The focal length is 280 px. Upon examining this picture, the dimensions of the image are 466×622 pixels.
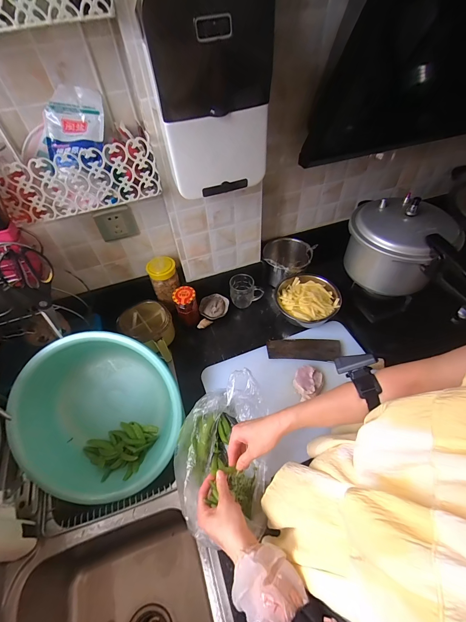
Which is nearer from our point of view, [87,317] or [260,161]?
[260,161]

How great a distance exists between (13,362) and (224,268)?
24.13 inches

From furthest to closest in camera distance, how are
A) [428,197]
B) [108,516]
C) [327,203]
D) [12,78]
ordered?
[428,197] > [327,203] > [108,516] > [12,78]

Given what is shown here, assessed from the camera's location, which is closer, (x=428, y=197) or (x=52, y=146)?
(x=52, y=146)

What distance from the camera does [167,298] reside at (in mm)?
839

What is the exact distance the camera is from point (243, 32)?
44.4 centimetres

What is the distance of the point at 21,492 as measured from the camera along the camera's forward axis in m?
0.618

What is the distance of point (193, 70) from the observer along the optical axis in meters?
0.565

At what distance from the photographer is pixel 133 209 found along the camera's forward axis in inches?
27.97

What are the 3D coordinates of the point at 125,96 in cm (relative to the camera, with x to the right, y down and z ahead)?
(-20.9, -41.7, 54.5)

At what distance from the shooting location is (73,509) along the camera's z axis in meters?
0.622

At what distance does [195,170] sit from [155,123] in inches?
4.54

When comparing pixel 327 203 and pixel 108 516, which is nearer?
pixel 108 516

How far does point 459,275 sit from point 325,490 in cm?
54.6

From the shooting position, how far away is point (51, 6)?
37.6cm

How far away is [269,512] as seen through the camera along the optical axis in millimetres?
466

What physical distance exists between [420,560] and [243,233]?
0.711 meters

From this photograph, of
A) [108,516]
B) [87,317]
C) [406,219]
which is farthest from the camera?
[87,317]

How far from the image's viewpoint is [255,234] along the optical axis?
2.646 ft

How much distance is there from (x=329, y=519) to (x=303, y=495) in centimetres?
6.1

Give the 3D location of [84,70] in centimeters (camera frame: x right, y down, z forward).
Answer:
(-26.5, -42.9, 50.0)

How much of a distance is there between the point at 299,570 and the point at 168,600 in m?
0.511

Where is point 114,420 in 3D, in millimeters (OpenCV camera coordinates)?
(-322, 299, 762)
